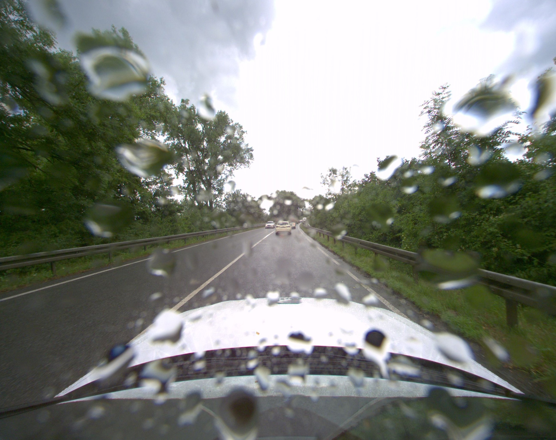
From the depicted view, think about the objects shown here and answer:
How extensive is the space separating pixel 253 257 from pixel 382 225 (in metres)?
6.14

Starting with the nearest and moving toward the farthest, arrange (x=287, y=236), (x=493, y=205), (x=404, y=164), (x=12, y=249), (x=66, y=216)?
1. (x=493, y=205)
2. (x=12, y=249)
3. (x=66, y=216)
4. (x=404, y=164)
5. (x=287, y=236)

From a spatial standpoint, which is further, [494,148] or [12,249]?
[12,249]

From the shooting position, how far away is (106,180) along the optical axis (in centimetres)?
993

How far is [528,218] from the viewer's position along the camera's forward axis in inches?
166

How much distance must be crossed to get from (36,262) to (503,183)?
12294mm

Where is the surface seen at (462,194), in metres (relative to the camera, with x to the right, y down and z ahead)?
(4.61, -0.62, 5.31)

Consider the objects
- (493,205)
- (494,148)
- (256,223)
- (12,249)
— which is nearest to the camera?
(493,205)

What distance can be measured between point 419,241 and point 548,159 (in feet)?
9.94

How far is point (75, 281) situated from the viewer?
17.7 ft

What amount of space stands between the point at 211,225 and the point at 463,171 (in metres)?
21.0

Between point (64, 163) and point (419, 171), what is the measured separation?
15565mm

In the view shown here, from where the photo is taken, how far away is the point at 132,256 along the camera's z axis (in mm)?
9009

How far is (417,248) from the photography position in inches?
272

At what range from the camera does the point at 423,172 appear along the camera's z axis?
282 inches

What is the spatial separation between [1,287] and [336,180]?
117 feet

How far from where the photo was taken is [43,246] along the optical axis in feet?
25.7

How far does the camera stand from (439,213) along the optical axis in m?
5.92

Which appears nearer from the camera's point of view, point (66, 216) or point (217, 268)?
point (217, 268)

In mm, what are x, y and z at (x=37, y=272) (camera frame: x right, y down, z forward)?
(-7655, 1663, 6502)

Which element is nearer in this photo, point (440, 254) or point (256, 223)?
point (440, 254)

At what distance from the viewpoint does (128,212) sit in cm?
1325

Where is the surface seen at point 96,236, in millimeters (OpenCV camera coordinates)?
(-9160, 882, 10286)
